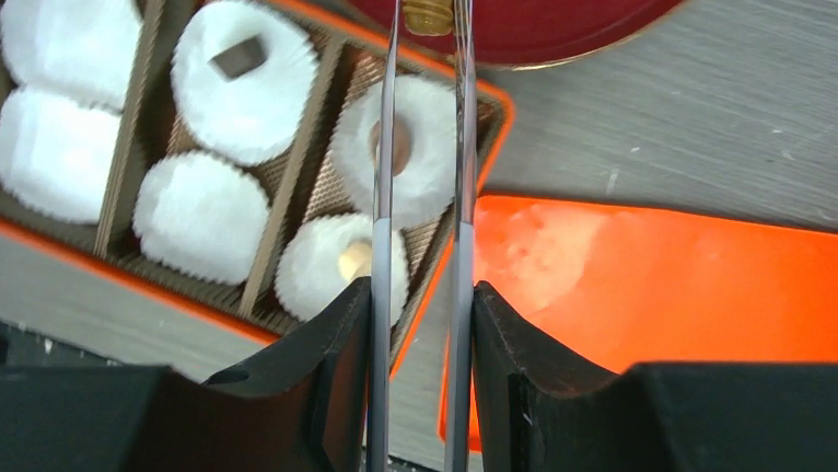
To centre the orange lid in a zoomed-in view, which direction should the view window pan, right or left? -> Right.
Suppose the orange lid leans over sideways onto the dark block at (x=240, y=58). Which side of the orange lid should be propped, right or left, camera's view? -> Left.
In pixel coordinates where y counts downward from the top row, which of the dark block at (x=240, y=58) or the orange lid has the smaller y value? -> The dark block.
